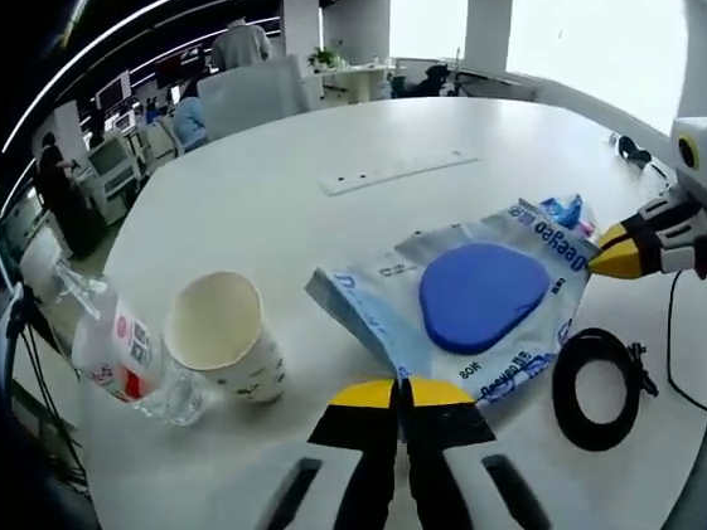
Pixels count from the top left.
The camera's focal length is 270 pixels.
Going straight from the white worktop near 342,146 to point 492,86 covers 2251 millimeters.
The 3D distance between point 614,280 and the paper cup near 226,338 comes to 404 millimeters.
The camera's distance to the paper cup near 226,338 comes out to 167 millimeters.
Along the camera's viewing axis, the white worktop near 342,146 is 507 millimeters out.
